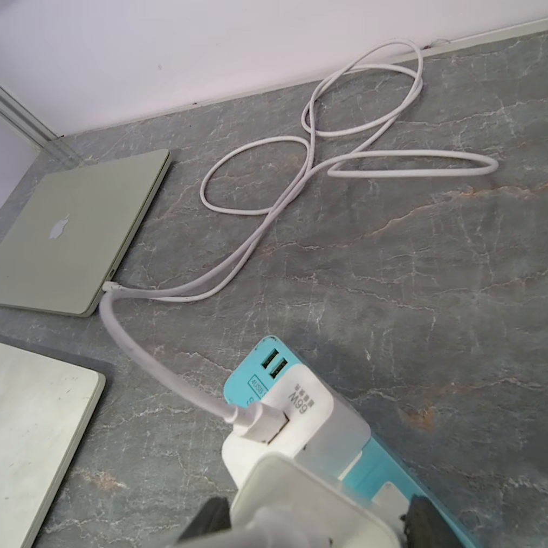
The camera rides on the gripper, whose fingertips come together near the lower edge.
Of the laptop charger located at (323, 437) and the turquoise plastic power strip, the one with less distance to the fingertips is the laptop charger.
